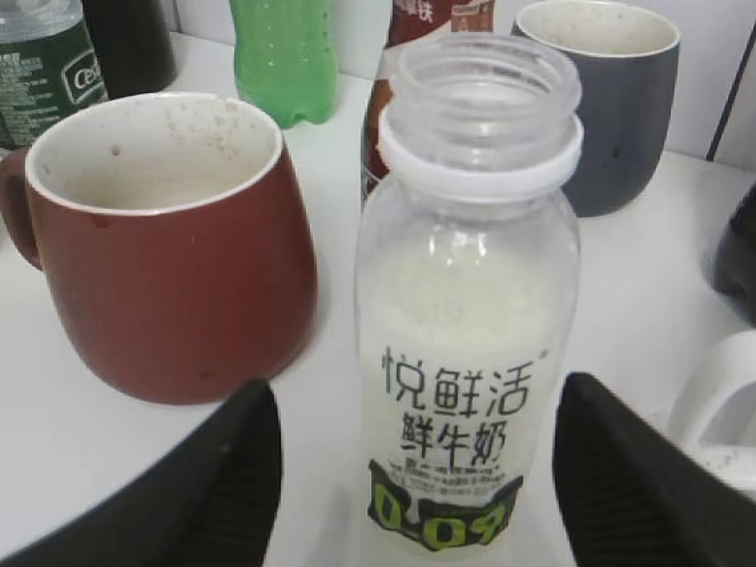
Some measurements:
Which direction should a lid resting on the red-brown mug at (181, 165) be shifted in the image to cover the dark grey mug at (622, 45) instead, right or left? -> right
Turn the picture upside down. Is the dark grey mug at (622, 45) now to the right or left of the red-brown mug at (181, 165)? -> left
